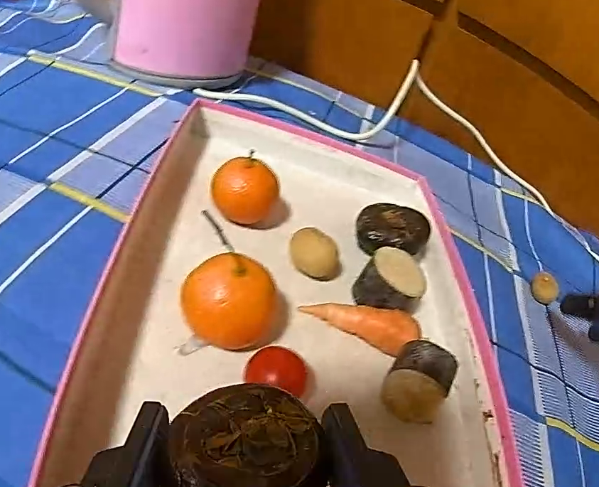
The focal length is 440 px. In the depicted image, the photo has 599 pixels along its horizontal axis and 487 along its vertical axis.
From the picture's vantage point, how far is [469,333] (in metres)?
0.230

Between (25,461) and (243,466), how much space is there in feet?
0.311

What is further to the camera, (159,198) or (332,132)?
(332,132)

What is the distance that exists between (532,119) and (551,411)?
39.8 centimetres

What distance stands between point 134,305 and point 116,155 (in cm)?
13.8

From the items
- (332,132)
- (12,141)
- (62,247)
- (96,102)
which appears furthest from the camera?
(332,132)

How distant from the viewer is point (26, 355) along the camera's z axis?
0.149 meters

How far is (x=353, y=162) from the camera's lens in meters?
0.331

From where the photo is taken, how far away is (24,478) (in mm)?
114

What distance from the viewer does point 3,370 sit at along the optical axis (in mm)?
140

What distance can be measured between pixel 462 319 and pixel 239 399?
174 mm

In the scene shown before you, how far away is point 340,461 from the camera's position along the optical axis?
0.090 meters

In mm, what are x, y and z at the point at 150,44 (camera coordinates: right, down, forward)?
(-126, -183, 349)

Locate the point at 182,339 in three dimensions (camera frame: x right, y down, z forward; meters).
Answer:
(-0.051, 0.041, 0.181)

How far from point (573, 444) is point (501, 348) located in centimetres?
8.8

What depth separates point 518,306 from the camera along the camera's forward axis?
0.323 m

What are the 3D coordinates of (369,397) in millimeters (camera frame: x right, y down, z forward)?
(34, 71, 195)

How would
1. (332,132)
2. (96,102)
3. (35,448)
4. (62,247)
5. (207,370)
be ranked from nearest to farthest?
(35,448) < (207,370) < (62,247) < (96,102) < (332,132)

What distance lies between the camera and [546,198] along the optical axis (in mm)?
552

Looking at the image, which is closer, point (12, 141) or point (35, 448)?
point (35, 448)

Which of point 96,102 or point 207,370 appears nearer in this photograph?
point 207,370

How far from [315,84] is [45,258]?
39.4 centimetres

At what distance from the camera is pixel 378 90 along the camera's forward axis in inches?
21.05
